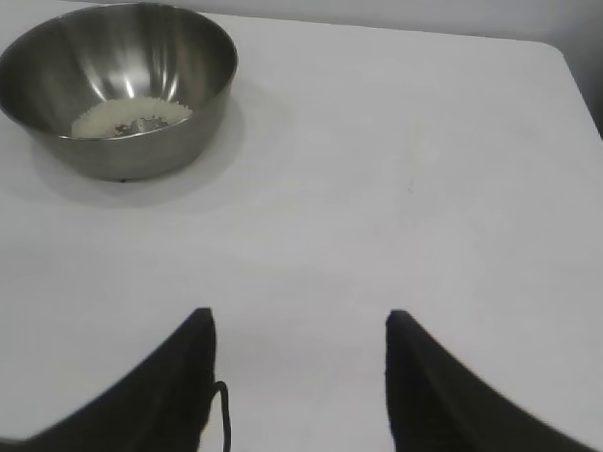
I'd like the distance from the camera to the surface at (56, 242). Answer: 41.6 centimeters, roughly.
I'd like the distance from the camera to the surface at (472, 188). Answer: 47.3 centimeters, roughly.
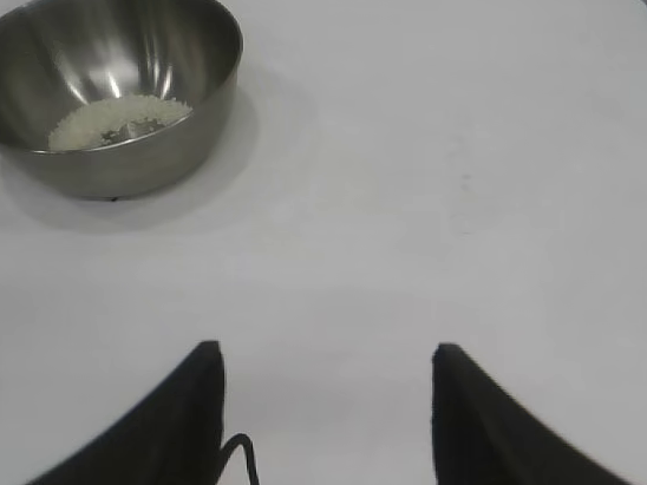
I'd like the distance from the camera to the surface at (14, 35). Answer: 48.3 centimeters, roughly.
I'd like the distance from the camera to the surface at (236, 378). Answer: 36.8 centimeters, roughly.
